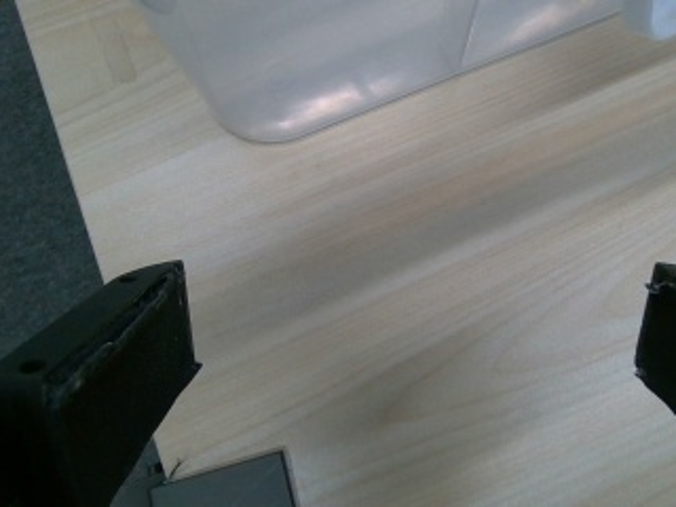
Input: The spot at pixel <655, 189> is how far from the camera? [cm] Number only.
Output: 15.9
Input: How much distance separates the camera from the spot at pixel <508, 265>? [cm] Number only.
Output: 15.9
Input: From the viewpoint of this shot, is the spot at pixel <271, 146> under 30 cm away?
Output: Yep
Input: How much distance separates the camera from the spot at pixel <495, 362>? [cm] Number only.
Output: 15.2
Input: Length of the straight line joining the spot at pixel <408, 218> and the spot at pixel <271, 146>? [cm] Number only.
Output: 6.0
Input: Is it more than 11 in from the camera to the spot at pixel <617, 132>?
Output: Nope
